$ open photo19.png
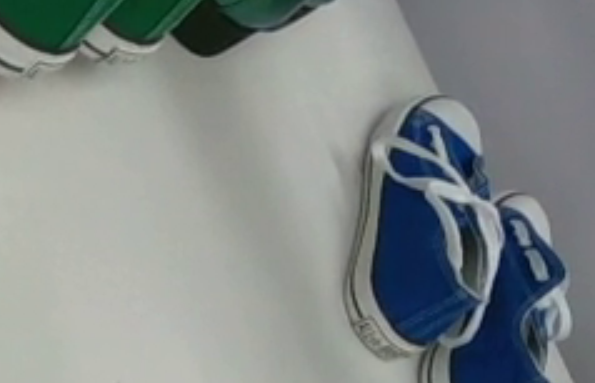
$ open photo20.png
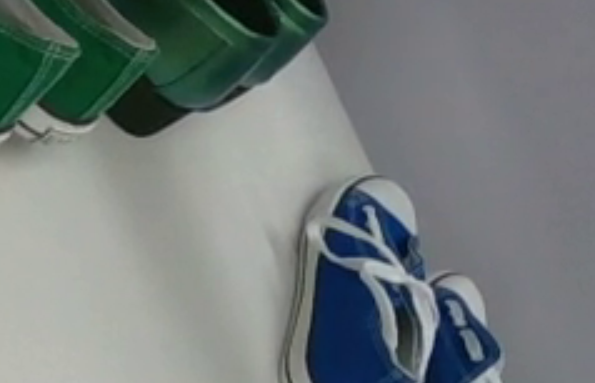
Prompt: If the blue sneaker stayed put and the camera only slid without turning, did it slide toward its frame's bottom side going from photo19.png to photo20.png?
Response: no

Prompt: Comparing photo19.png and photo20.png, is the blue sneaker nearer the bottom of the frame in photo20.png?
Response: yes

